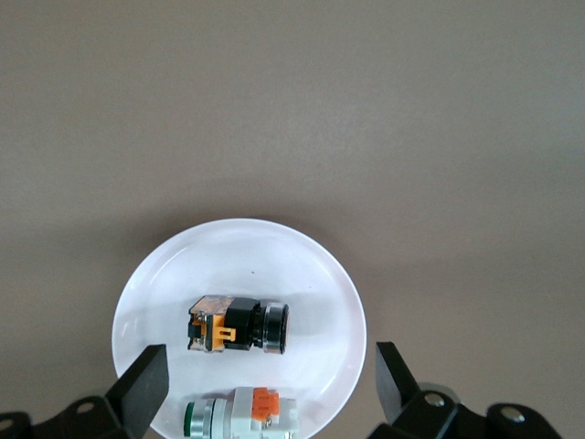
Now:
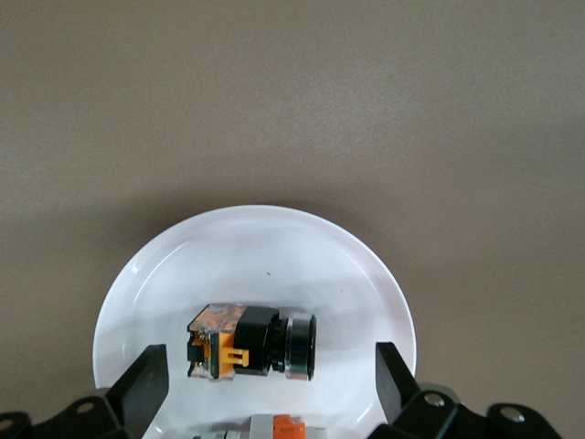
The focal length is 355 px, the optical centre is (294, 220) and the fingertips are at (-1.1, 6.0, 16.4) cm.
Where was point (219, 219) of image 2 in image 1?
[214, 229]
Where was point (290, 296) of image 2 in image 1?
[269, 291]
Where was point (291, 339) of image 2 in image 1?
[268, 322]
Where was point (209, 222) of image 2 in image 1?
[206, 231]
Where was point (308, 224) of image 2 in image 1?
[285, 234]
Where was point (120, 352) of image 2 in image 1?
[133, 332]
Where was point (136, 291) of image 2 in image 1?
[146, 285]
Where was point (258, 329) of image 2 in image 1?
[243, 313]
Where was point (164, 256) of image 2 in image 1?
[169, 257]
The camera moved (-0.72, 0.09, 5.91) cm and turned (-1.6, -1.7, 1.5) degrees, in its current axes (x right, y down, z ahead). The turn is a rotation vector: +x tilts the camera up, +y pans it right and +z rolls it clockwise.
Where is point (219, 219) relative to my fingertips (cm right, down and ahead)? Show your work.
Match in image 1: (214, 229)
Lens distortion: small
Corrected for the turn = (214, 229) rotated by (1.6, 1.7, -1.5) degrees = (225, 221)
Parallax in x = 225 - 219 = 6 px, too small to triangulate
Depth ~ 19.9 cm
Right of the camera = (x - centre x) * depth / focal length = (219 - 294) * 19.9 / 355 = -4.2 cm
Down from the camera = (y - centre y) * depth / focal length = (219 - 220) * 19.9 / 355 = -0.1 cm
Offset = (right, down, depth) - fingertips = (-4.2, -0.1, 19.9) - (-1.1, 6.0, 16.4) = (-3.1, -6.1, 3.5) cm
Between the fingers? no
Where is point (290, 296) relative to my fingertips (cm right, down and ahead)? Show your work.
Match in image 1: (269, 291)
Lens distortion: small
Corrected for the turn = (269, 291) rotated by (1.6, 1.7, -1.5) degrees = (281, 281)
Parallax in y = 281 - 296 = -15 px
Pixels from centre = 281 - 220 = 61 px
Depth = (focal length * move down - pixels from centre * move ahead) / parallax = (355 * 0.09 - 61 * 5.91) / (-15) = (31.95 - 360.51) / (-15) = -328.56 / (-15) = 21.9 cm
Right of the camera = (x - centre x) * depth / focal length = (290 - 294) * 21.9 / 355 = -0.2 cm
Down from the camera = (y - centre y) * depth / focal length = (296 - 220) * 21.9 / 355 = 4.7 cm
Offset = (right, down, depth) - fingertips = (-0.2, 4.7, 21.9) - (-1.1, 6.0, 16.4) = (0.9, -1.3, 5.5) cm
Between the fingers? no
